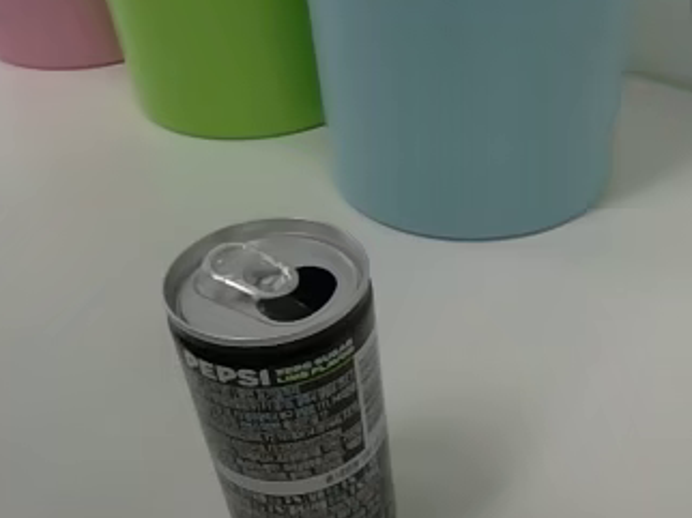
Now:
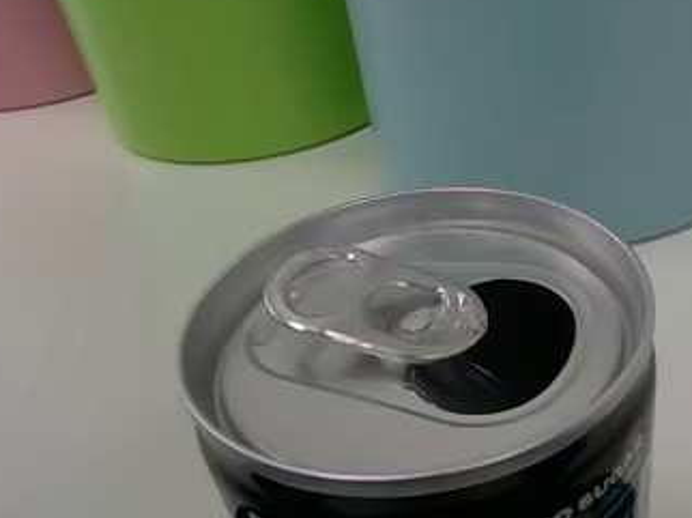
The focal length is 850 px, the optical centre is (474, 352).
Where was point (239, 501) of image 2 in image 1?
[181, 345]
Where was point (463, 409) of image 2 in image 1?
[279, 319]
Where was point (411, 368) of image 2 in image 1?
[261, 301]
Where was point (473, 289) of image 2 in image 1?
[296, 268]
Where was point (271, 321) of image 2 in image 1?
[205, 274]
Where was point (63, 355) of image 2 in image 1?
[89, 270]
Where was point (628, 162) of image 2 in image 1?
[490, 184]
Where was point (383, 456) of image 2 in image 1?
[238, 332]
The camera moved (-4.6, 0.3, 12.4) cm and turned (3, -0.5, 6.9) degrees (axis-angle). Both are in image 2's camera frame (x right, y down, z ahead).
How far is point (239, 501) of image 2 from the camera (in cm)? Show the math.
In image 1: (181, 345)
Lens distortion: small
With the camera's turn undone = (181, 345) rotated by (-3, 0.5, -6.9) degrees = (193, 424)
Parallax in y = 424 − 501 = -77 px
Pixels from centre = 424 − 352 = 72 px
Depth = (focal length × move down − pixels from centre × move ahead) ÷ parallax = (850 × 0.3 − 72 × 12.4) ÷ (-77) = (255 − 892.8) ÷ (-77) = -637.8 ÷ (-77) = 8.3 cm
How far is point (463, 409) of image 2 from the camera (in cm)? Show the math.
In image 1: (279, 319)
Lens distortion: small
With the camera's turn undone = (279, 319) rotated by (-3, 0.5, -6.9) degrees = (287, 387)
Parallax in x = 287 − 463 = -176 px
Pixels from centre = 287 − 474 = -187 px
Depth = (focal length × move right − pixels from centre × move ahead) ÷ parallax = (850 × (-4.6) − (-187) × 12.4) ÷ (-176) = (-3910 − (-2318.8)) ÷ (-176) = -1591.2 ÷ (-176) = 9.0 cm
